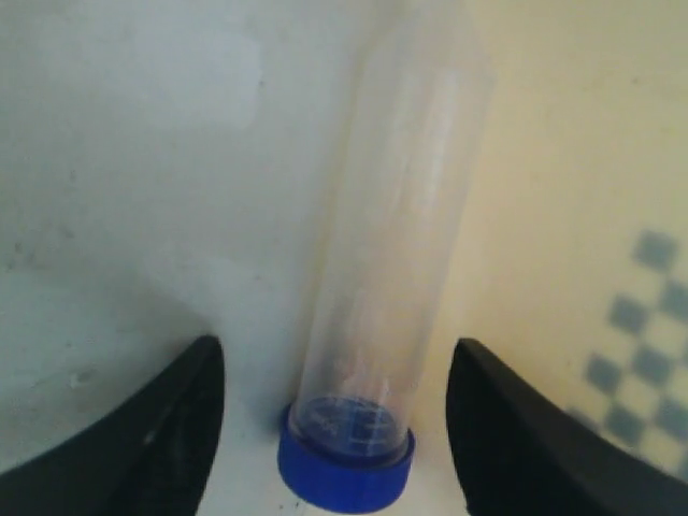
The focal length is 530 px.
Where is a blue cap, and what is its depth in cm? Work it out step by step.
Position in the image: (338, 486)
Opposite edges: (279, 456), (406, 477)
Span in pixels = sqrt((406 - 279)^2 + (477 - 456)^2) = 129 px
Real span: about 3.2 cm
Depth = focal length * real span / span in pixels = 530 * 3.2 / 129 = 13.1 cm
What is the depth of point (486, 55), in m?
0.118
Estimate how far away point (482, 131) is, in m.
0.122
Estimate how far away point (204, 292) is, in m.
0.118
